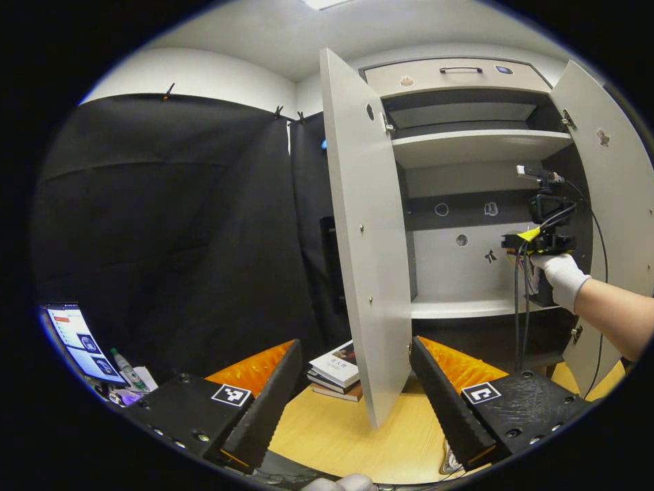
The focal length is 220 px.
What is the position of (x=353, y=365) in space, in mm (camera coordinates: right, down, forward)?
(66, 413, 568)

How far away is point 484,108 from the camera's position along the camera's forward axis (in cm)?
37.2

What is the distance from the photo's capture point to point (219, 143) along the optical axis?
76.3 cm

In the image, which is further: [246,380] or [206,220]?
[206,220]

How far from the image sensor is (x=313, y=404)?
47.0 cm

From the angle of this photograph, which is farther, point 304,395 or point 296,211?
point 296,211

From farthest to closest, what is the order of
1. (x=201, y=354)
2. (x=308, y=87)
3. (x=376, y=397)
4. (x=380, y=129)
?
(x=308, y=87)
(x=201, y=354)
(x=380, y=129)
(x=376, y=397)

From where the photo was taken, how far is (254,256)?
0.872 m

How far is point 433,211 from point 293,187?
2.257ft

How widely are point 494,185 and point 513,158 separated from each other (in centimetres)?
12.3

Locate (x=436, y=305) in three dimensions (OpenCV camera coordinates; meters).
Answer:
(0.267, 0.170, 0.472)

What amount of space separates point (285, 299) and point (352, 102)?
34.77 inches

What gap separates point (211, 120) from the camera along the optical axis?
71.6 centimetres

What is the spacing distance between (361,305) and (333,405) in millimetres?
495

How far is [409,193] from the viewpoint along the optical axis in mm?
623

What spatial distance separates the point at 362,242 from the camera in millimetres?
242

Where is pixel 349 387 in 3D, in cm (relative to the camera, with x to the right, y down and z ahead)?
(4.4, 46.4, 50.1)

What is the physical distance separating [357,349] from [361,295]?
0.076 m

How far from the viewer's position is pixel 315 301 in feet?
3.466

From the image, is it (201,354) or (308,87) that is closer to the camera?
(201,354)

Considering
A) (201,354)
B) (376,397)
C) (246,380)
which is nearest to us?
(246,380)

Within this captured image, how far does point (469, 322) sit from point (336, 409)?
50.8cm

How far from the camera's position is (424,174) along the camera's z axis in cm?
59.1
